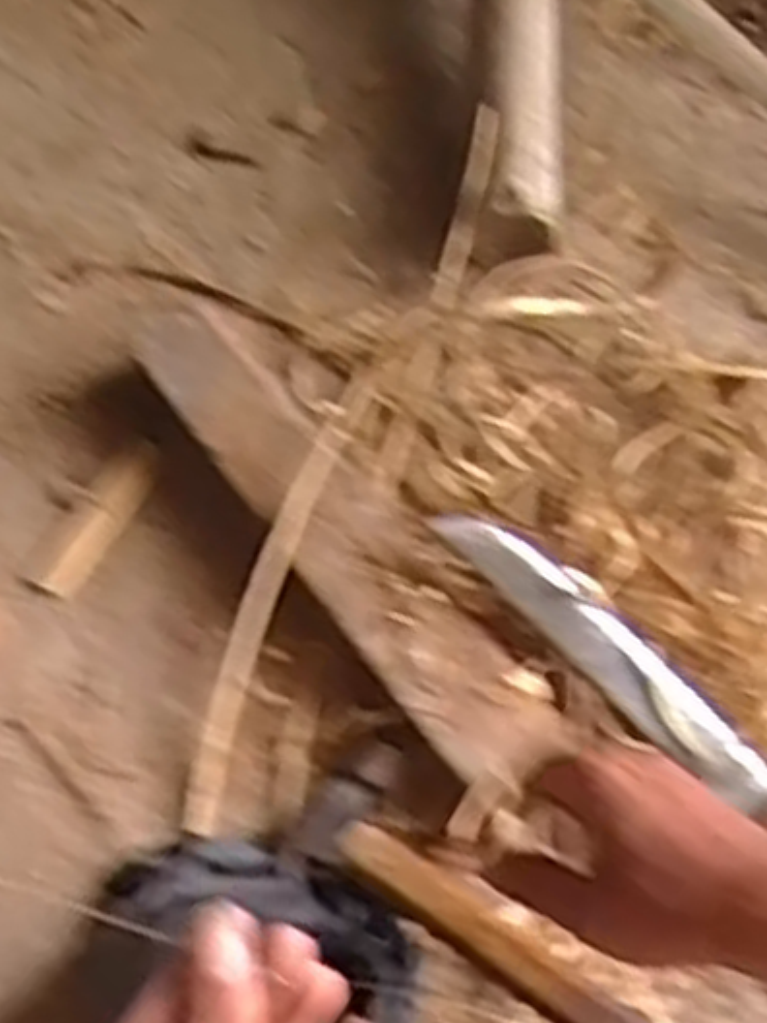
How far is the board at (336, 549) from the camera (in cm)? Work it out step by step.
Endpoints: (170, 308), (528, 774)
True span ≈ 31.9 cm
Span in pixels = sqrt((528 - 170)^2 + (774 - 308)^2) = 588 px
Focal length ≈ 1400 px
Distance from the camera = focal length * true span / span in pixels = 1400 * 31.9 / 588 = 76.0 cm
